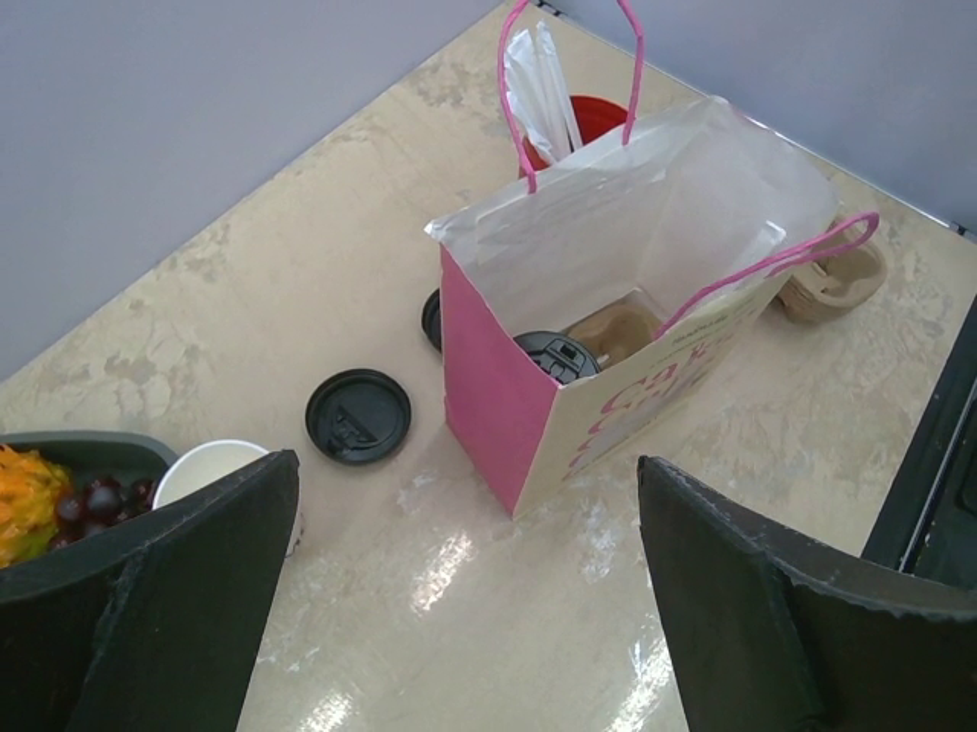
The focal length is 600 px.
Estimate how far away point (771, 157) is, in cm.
36.4
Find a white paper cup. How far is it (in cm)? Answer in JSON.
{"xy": [211, 461], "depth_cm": 40.6}
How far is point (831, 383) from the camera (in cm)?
59.5
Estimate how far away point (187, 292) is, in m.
0.59
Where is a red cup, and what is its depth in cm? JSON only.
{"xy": [599, 115], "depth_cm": 53.9}
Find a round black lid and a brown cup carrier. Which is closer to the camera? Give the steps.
Round black lid: pixel (357, 415), depth ~ 53.8 cm
Brown cup carrier: pixel (826, 288), depth ~ 60.3 cm
Comparison: 53.8 < 60.3
Closer: round black lid
